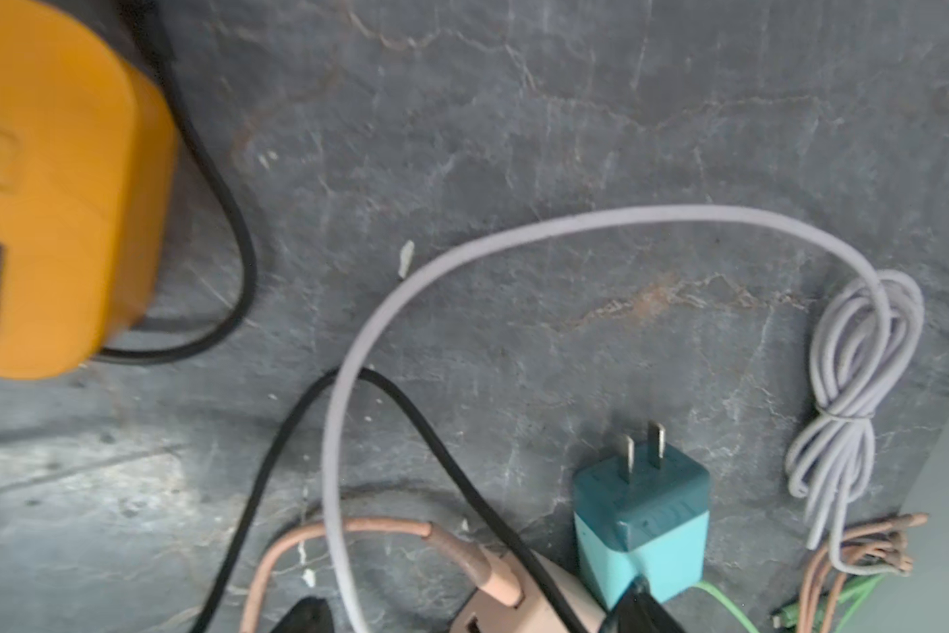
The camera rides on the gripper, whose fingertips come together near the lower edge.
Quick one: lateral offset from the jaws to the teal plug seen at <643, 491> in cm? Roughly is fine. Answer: 6 cm right, more or less.
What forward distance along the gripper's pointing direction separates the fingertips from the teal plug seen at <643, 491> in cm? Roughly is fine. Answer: Still 5 cm.
